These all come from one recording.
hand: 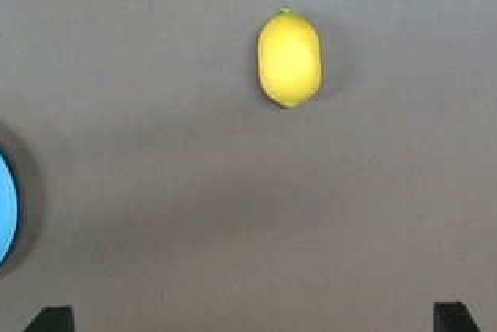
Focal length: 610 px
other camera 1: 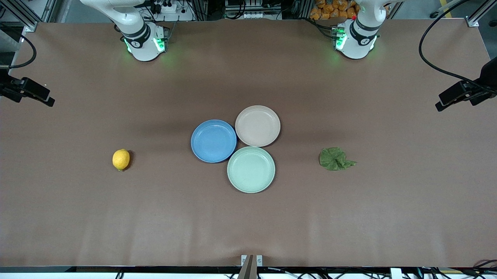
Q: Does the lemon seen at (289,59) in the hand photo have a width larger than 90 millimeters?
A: no
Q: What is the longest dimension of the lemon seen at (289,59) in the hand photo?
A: approx. 91 millimeters
